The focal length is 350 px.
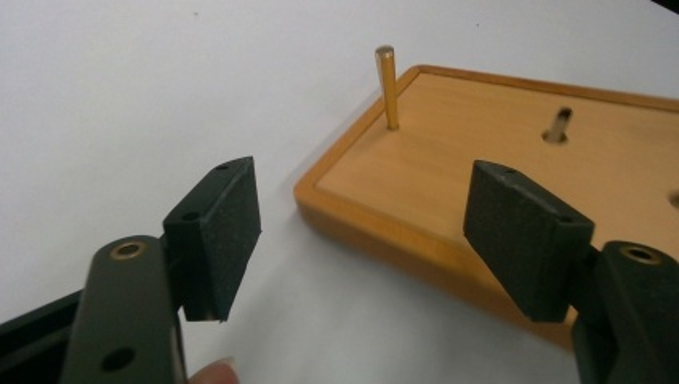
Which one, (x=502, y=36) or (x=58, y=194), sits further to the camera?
(x=502, y=36)

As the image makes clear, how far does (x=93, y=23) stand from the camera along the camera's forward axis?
204 mm

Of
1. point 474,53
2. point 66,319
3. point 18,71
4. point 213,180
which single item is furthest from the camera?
point 474,53

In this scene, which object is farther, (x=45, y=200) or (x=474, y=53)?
(x=474, y=53)

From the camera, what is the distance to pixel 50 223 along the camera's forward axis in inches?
5.66

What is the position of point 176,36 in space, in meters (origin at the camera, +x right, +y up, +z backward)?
(-0.099, 0.095, -0.211)

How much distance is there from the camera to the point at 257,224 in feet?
0.342

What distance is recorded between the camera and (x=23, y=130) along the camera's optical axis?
16.2cm

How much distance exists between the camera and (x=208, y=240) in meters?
0.074

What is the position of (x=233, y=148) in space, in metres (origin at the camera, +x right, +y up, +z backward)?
(-0.055, 0.023, -0.178)

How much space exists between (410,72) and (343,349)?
0.168 m

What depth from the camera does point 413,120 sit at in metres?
0.189

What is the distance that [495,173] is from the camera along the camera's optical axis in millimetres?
89

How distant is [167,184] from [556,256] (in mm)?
155

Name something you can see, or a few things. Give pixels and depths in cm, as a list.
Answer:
- planted brass peg (388, 87): 16.7 cm

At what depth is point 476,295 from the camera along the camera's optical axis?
125mm

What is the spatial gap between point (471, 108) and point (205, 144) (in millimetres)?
144

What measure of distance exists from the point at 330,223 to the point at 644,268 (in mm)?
109
